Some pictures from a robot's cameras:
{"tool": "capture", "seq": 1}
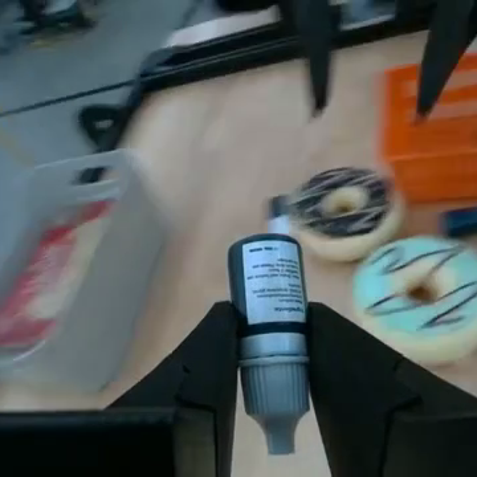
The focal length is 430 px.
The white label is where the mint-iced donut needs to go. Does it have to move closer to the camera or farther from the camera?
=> closer
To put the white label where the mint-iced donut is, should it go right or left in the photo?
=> right
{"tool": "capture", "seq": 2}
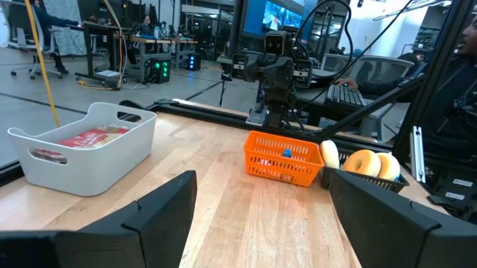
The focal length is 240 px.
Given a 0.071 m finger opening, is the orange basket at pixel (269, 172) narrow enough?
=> no
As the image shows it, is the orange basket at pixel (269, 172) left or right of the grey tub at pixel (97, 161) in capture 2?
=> right
